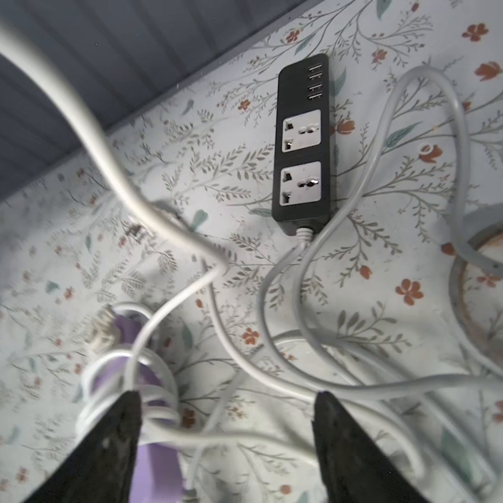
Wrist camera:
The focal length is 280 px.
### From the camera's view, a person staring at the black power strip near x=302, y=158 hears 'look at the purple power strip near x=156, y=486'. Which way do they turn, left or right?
Left

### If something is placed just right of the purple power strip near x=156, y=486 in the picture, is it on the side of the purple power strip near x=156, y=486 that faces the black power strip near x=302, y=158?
Yes

